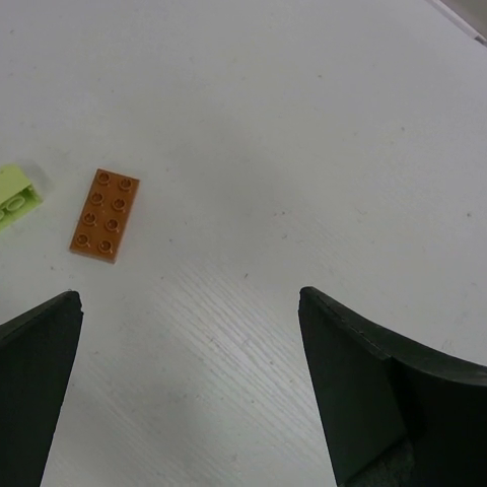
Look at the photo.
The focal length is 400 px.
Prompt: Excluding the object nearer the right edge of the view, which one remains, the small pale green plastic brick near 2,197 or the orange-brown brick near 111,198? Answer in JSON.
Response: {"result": "the small pale green plastic brick"}

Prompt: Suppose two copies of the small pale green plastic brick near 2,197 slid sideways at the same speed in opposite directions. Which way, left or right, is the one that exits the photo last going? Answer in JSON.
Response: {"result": "right"}

